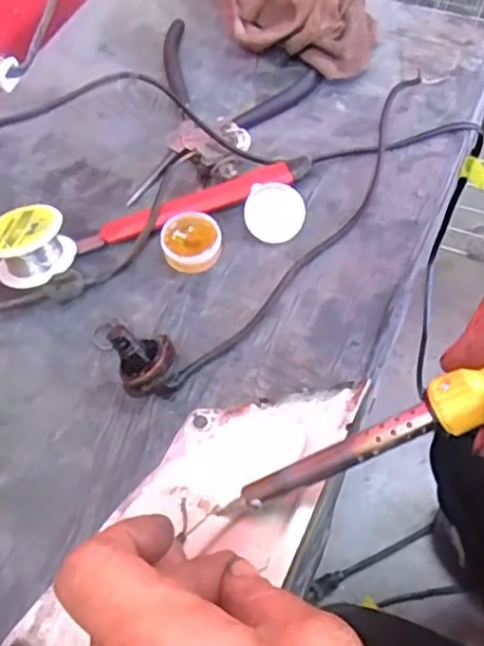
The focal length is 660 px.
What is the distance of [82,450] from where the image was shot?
32.7cm

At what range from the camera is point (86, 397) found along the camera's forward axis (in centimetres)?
34.1

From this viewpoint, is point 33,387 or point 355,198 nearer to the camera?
point 33,387

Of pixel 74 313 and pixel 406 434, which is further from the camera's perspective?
pixel 74 313

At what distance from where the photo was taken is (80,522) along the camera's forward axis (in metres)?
0.308

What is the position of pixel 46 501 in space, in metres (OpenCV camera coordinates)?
(-0.092, 0.084, 0.315)

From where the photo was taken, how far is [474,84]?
1.485 feet

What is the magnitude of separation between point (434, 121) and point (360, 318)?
16.1 cm

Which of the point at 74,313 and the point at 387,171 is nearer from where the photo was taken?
the point at 74,313

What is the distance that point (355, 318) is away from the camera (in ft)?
1.158

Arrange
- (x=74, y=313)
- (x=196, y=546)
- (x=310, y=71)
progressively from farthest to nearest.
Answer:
1. (x=310, y=71)
2. (x=74, y=313)
3. (x=196, y=546)

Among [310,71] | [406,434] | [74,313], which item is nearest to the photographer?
[406,434]

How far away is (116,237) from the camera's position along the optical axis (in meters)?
0.382

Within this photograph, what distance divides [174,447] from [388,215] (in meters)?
0.186

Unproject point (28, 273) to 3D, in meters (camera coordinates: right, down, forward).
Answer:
(-0.115, -0.027, 0.364)

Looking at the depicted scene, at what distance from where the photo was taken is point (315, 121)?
431 millimetres

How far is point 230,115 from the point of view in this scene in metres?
0.441

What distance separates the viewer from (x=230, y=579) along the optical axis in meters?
0.256

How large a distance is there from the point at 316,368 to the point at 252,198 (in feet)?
0.361

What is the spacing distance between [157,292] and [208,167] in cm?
8.2

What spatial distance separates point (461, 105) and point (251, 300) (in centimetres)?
20.9

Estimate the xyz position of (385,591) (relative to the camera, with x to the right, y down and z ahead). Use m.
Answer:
(0.189, 0.352, 0.856)

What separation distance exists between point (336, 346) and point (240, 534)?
4.32 inches
